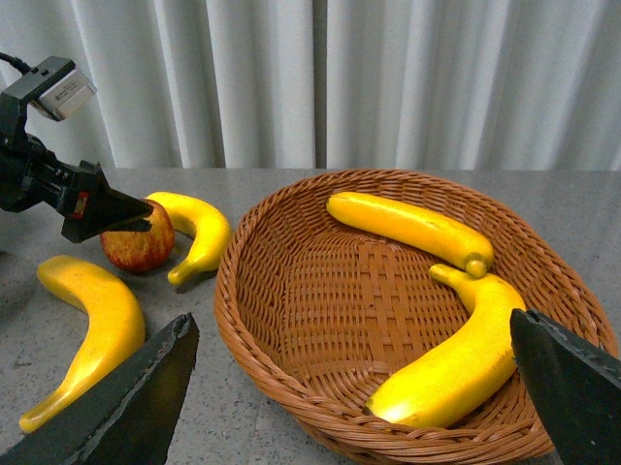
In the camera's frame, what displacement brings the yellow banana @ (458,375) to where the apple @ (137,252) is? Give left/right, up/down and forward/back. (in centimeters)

25.1 centimeters to the left, 6.5 centimeters up and 15.0 centimeters forward

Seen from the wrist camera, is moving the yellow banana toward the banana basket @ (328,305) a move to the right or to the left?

left

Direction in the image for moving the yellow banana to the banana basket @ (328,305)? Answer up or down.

up

